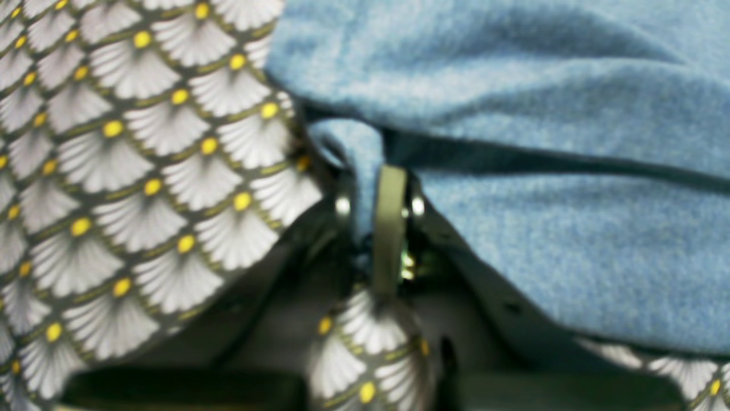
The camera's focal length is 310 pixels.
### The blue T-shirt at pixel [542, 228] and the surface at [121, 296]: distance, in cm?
About 15.6 centimetres.

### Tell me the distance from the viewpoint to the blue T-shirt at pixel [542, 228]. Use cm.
About 10.6 centimetres.

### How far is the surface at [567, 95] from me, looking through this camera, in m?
About 0.103 metres.

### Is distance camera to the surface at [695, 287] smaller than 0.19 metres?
Yes.

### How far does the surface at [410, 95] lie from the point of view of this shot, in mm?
About 105 millimetres.

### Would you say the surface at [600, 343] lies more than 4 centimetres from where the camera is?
Yes.

